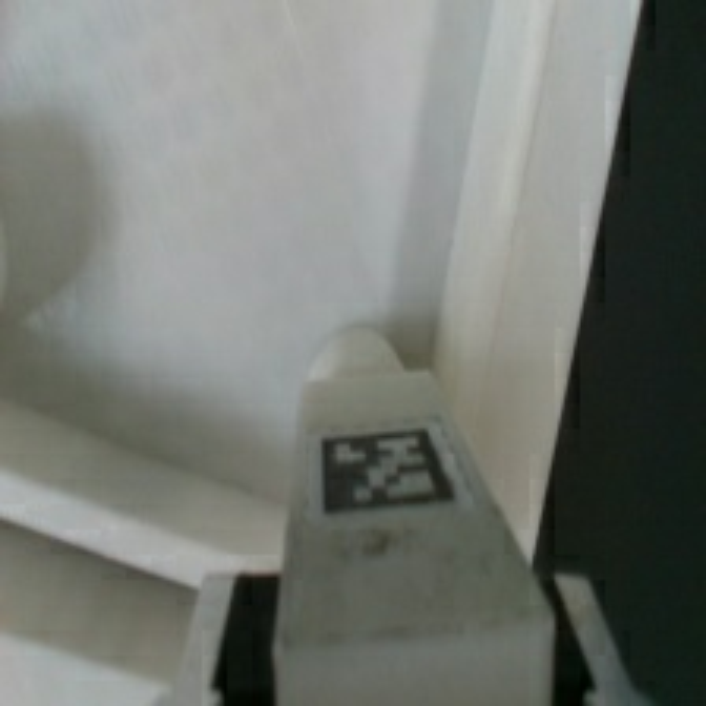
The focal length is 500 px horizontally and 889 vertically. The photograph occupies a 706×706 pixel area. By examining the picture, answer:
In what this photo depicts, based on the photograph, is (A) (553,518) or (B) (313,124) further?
(A) (553,518)

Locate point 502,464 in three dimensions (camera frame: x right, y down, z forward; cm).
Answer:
(3.7, 1.7, 12.8)

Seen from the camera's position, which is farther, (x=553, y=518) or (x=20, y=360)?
(x=553, y=518)

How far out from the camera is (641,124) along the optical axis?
0.151m

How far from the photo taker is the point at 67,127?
134 mm

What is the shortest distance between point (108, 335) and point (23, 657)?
50 mm

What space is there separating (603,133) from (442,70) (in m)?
0.044

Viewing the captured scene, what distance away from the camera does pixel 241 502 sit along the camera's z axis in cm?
14.3

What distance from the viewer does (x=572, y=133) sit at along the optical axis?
12.1cm

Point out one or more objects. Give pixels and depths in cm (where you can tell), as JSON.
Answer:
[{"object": "leg", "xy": [386, 474]}, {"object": "panel", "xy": [190, 285], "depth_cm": 14.2}]

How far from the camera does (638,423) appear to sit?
161 mm

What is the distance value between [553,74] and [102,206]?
11.9cm

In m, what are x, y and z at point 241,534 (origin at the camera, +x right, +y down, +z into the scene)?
(-0.031, 0.028, 0.133)

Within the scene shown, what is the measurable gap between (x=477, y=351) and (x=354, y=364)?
3.6 centimetres

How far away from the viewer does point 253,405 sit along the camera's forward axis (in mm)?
147

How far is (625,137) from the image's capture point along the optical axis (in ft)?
0.496

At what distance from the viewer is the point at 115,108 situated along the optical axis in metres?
0.135
